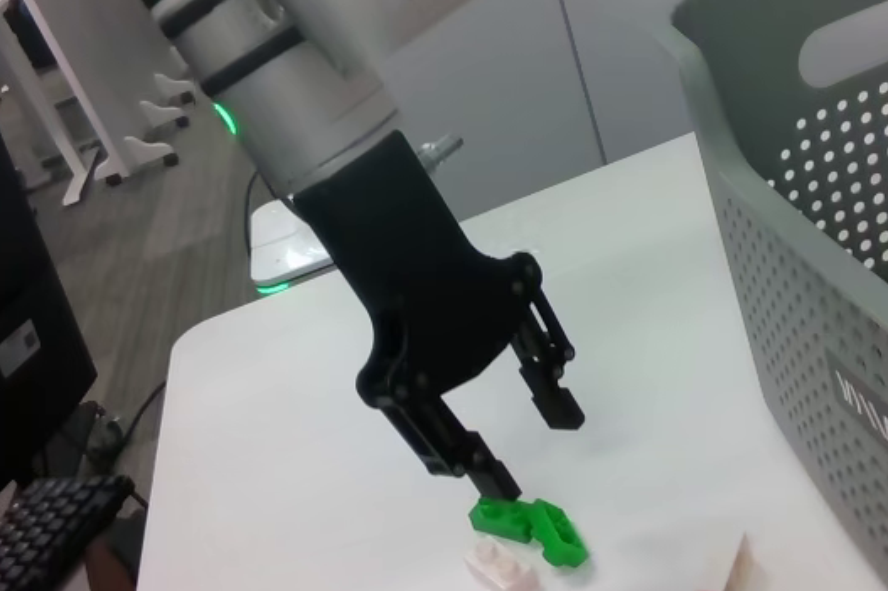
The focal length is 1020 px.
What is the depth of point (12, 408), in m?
0.859
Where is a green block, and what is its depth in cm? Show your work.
Location: (540, 529)
Endpoints: (536, 503), (573, 567)
Size in the image = sqrt((573 - 536)^2 + (567 - 503)^2) = 74 px
Physical size ≈ 3.3 cm
Distance from the camera = focal length * physical size / size in the image = 1020 * 3.3 / 74 = 45.5 cm
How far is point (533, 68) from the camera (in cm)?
89.4
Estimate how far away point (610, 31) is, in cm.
87.8
